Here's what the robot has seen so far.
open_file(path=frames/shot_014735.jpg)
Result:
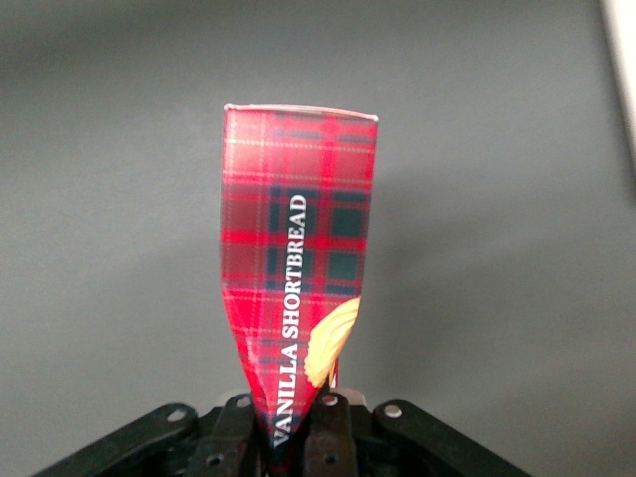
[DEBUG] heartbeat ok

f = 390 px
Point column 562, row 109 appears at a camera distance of 35 cm.
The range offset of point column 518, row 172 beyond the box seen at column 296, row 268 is 26 cm.
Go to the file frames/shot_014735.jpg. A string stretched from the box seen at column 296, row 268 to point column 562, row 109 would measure 37 cm.
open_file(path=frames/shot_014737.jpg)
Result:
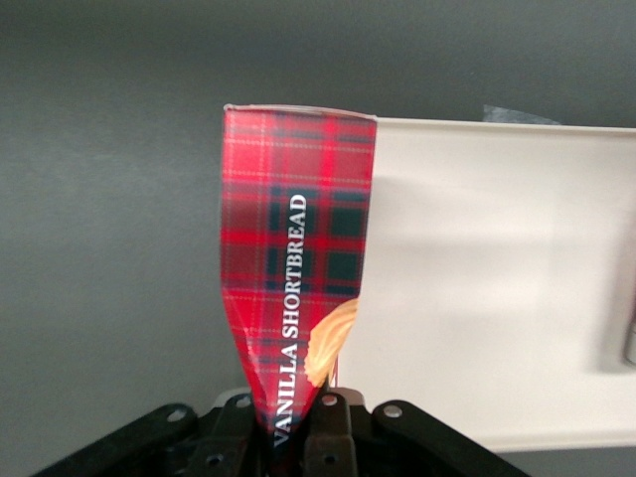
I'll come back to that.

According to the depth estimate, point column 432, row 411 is 32 cm from the camera.
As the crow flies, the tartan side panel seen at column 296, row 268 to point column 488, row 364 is 28 cm.
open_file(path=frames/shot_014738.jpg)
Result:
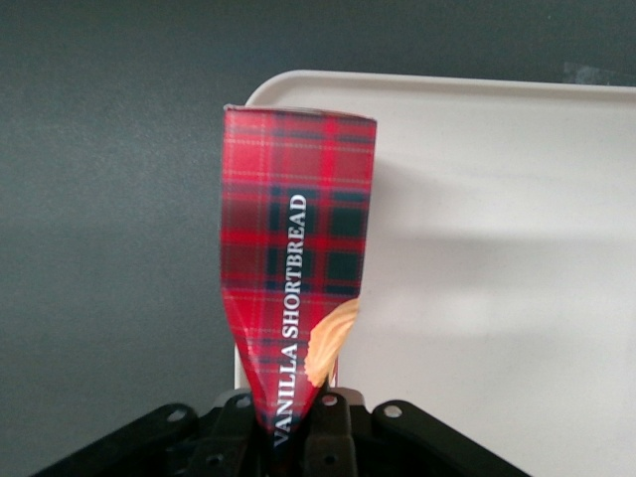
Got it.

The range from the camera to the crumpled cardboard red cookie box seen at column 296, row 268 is 11 cm.
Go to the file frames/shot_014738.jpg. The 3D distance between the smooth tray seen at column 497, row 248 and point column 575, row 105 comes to 9 cm.
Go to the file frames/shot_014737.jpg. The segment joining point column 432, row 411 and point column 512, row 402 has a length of 7 cm.
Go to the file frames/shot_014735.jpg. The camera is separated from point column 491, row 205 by 37 cm.
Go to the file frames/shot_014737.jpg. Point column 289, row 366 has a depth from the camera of 10 cm.
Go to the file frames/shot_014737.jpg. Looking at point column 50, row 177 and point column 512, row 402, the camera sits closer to point column 50, row 177.
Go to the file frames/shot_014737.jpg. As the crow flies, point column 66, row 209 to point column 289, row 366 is 25 cm.
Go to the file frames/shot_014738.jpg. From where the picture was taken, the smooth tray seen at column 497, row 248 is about 22 cm away.
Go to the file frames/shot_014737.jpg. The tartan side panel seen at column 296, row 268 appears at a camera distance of 10 cm.
